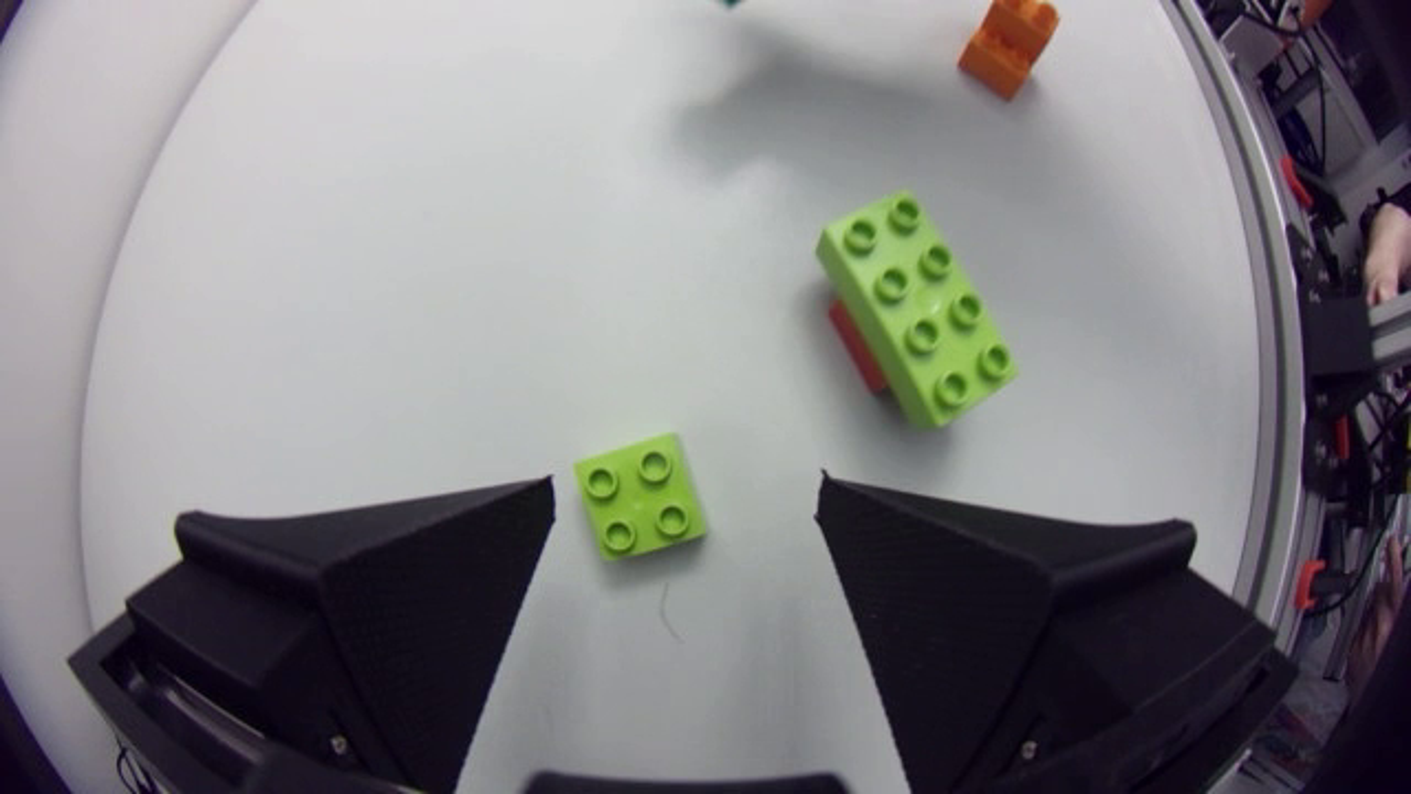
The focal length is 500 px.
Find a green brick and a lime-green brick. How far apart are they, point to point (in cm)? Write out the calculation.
Green brick: at (633, 481), depth ≈ 13.8 cm
Lime-green brick: at (918, 309), depth ≈ 12.2 cm
Difference across the image ≈ 9.0 cm
Depth difference = 13.8 - 12.2 = 1.6 cm
Straight-line distance = sqrt(difference across the image^2 + depth difference^2) = sqrt(9.0^2 + 1.6^2) = 9.1 cm
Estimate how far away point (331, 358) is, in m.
0.175
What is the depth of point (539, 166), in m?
0.183
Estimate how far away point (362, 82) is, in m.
0.206
